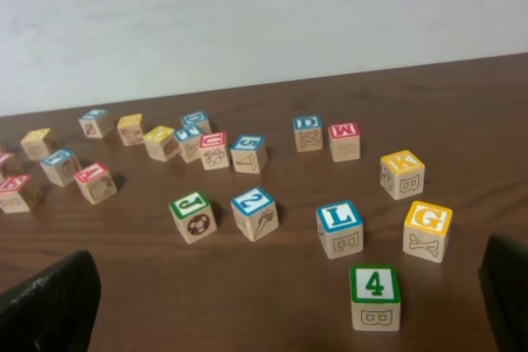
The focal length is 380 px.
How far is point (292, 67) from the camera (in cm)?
61.5
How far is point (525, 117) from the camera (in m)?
0.445
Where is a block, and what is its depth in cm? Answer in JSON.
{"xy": [430, 218], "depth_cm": 28.7}
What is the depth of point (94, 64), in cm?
61.1
